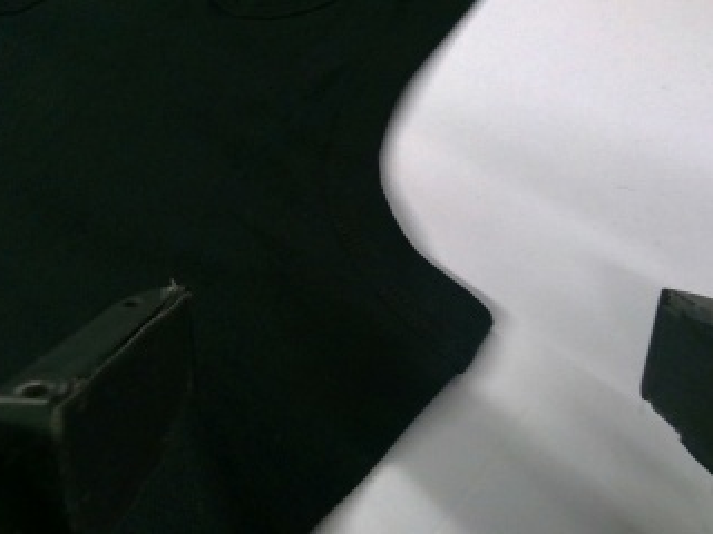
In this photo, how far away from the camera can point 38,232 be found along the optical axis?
184mm

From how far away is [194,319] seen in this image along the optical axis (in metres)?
0.15

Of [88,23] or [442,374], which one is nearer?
[442,374]

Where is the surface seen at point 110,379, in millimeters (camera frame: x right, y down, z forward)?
(-33, 15, 65)

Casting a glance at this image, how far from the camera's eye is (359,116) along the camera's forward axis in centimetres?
17.0

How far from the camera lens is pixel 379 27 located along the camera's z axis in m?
0.19

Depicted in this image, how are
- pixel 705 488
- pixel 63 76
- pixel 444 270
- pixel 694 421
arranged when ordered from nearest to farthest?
pixel 694 421 < pixel 705 488 < pixel 444 270 < pixel 63 76

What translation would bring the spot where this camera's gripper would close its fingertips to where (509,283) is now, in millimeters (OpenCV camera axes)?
(30, -4, 20)

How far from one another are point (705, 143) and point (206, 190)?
6.20 inches

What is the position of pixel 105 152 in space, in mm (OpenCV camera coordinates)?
(-101, -46, 196)

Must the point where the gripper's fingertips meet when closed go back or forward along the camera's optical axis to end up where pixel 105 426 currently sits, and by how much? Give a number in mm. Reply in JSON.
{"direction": "back", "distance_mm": 48}

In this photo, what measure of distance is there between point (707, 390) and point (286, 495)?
0.09 m

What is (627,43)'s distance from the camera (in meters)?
0.16

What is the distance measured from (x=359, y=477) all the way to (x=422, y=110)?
0.12 m

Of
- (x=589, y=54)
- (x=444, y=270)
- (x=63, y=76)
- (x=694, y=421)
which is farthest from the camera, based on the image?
(x=63, y=76)

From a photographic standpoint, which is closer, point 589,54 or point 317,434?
point 317,434

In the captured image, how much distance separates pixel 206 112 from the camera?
0.19m

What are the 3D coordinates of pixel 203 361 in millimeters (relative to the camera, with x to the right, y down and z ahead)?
(-44, 28, 142)

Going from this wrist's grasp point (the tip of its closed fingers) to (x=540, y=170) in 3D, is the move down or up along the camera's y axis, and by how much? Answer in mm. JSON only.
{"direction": "up", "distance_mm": 38}

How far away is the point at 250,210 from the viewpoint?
16.3 cm

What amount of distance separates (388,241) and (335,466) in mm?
64

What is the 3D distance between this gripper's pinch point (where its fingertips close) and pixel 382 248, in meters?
0.04

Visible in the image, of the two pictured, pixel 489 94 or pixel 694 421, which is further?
pixel 489 94

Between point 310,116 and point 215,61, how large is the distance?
0.195 ft

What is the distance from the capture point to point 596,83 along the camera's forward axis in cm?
15.4

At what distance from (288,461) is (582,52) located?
159 millimetres

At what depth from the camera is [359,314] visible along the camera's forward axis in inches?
5.39
